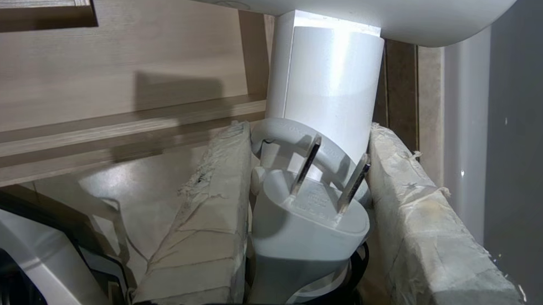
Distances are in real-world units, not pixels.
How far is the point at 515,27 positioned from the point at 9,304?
2.923 feet

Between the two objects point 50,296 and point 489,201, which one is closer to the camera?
point 489,201

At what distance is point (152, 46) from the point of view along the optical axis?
0.581m

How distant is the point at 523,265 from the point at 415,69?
0.296 meters

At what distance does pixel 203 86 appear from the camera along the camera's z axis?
63.8 cm

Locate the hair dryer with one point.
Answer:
(327,82)

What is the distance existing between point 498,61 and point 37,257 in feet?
2.441

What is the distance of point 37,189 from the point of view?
0.731 m

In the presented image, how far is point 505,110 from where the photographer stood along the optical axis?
1.413 feet

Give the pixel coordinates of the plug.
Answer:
(311,216)

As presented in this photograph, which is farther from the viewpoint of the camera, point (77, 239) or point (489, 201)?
point (77, 239)

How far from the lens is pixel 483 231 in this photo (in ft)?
1.609

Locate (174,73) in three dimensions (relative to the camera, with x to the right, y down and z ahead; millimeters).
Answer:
(-164, -133, 605)

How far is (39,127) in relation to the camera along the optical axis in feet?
1.778

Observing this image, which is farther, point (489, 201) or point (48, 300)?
point (48, 300)

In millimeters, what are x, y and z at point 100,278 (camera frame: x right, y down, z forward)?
(-321, 236, 666)

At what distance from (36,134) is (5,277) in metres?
0.269

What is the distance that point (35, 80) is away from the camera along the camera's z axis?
52.8cm

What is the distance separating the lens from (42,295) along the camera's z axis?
23.91 inches
